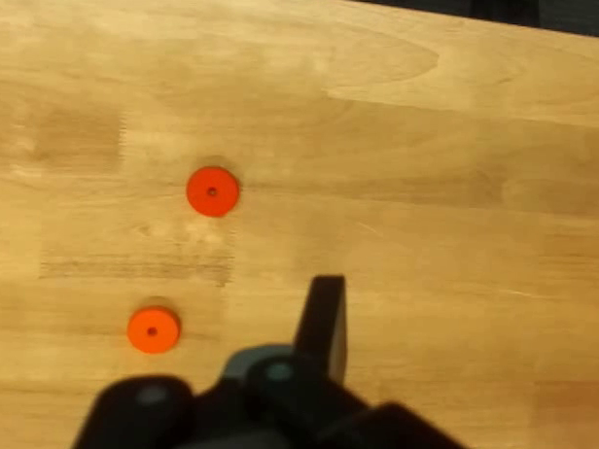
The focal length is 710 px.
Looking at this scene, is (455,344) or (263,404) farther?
(455,344)

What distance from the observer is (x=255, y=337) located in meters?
0.573

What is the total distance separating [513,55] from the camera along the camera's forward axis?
54.0 cm

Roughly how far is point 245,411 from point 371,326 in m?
0.475

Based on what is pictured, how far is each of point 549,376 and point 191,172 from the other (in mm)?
353

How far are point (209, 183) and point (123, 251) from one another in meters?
0.082

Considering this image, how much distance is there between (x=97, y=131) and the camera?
52.5 centimetres

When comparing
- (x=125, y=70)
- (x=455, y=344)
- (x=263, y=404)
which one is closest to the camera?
(x=263, y=404)

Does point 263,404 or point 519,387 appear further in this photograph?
point 519,387

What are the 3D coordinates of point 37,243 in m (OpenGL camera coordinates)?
(-0.183, -0.013, -0.539)

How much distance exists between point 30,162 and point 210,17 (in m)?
0.160

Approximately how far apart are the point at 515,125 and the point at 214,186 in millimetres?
239

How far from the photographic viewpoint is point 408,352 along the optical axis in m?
0.590

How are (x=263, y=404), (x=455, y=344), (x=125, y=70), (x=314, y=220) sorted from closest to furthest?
(x=263, y=404) < (x=125, y=70) < (x=314, y=220) < (x=455, y=344)

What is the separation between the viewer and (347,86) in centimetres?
53.4

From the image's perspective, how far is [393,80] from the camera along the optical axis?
1.759 feet

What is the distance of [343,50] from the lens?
1.732ft

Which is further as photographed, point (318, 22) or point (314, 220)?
point (314, 220)

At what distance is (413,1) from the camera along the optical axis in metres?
1.265

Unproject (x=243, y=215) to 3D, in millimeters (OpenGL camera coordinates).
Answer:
(-41, 7, -549)

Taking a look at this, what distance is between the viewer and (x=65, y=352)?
1.840 ft

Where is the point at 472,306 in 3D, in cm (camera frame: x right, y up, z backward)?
(14.5, -6.9, -58.5)

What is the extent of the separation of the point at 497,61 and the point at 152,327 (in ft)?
1.082
